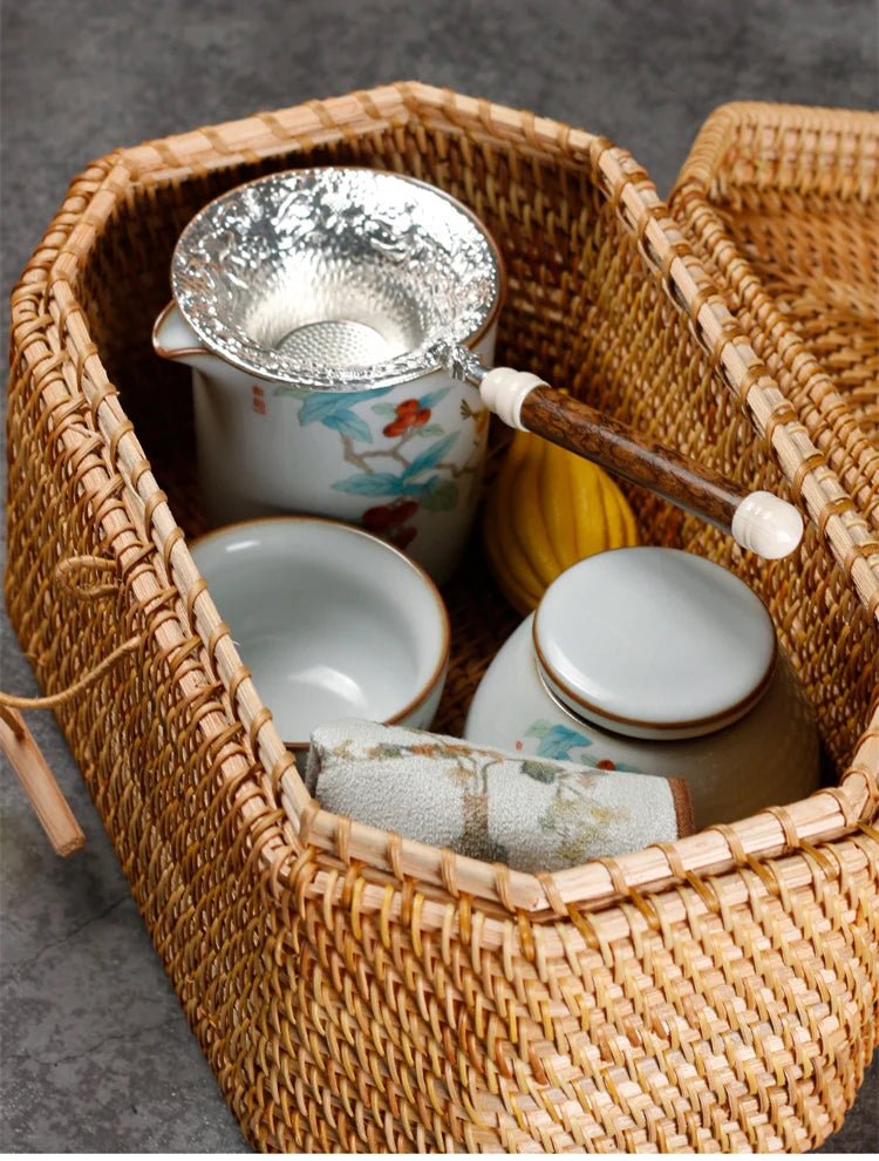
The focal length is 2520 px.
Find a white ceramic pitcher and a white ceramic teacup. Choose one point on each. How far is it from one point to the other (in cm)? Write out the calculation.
White ceramic pitcher: pixel (332, 355), depth ≈ 61.8 cm
White ceramic teacup: pixel (328, 622), depth ≈ 61.7 cm
Offset across the image ≈ 6.5 cm
Depth offset = 61.8 − 61.7 = 0.1 cm
Straight-line distance = √(offset across the image² + depth offset²) = √(6.5² + 0.1²) = 6.5 cm
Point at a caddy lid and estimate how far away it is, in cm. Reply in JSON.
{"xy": [653, 643], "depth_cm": 53.7}
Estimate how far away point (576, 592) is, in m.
0.545
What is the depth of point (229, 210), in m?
0.618
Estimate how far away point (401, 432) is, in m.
0.594
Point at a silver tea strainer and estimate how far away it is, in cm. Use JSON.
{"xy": [406, 321], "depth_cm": 62.9}
